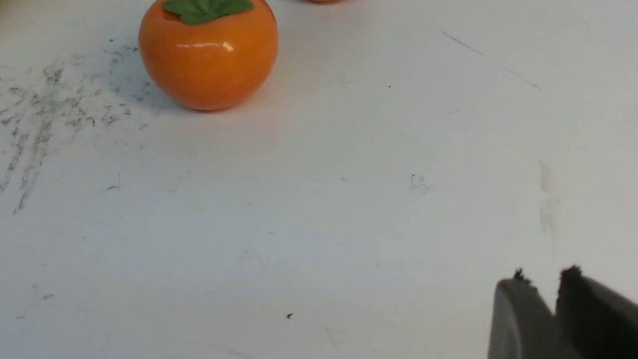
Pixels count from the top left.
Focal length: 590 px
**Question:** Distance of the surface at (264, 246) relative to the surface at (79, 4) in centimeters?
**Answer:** about 30.6 cm

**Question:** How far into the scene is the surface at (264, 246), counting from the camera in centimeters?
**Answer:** about 29.1 cm

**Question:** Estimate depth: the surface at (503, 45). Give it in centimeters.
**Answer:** about 42.3 cm

